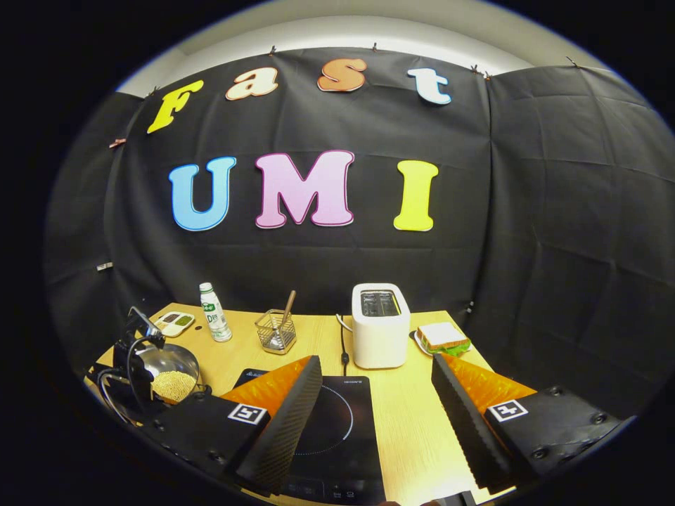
(1) Between the spot at 214,237 and the sandwich seen at 443,339, what's the distance in inches?
Solution: 36.1
(2) The spot at 292,354 vs the sandwich seen at 443,339, which is nearer the lens?
Solution: sandwich seen at 443,339
(3) does the spot at 319,300 exceed 20 in in distance from the camera
(yes/no)
Solution: Yes.
(4) What's the straight distance from the spot at 363,407 over to the spot at 511,280 in inches?
Solution: 33.4
(5) Which has more distance from the camera: the spot at 511,280 or the spot at 363,407?
Solution: spot at 511,280
(6) Estimate the real-world distance between the spot at 477,333 and the spot at 358,413. I need it in inches.
Solution: 35.6
